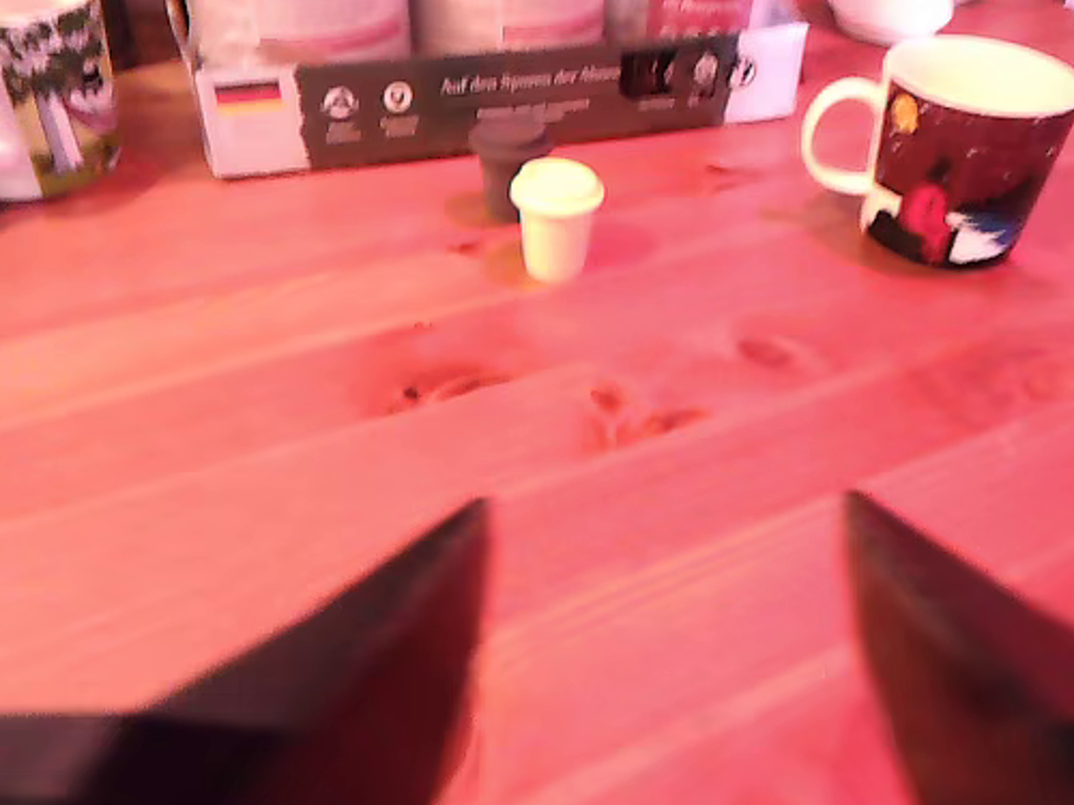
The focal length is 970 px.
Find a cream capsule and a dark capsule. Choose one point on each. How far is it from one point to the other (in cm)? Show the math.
Cream capsule: at (555, 220), depth ~ 37.6 cm
Dark capsule: at (505, 155), depth ~ 40.8 cm
Offset in the image plane ~ 3.8 cm
Depth offset = 40.8 - 37.6 = 3.2 cm
Total distance = sqrt(offset in the image plane**2 + depth offset**2) = sqrt(3.8**2 + 3.2**2) = 5.0 cm
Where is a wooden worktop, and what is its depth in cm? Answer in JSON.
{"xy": [641, 494], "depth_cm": 30.7}
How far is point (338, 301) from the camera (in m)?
0.379
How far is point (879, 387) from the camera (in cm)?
35.9
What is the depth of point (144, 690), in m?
0.242
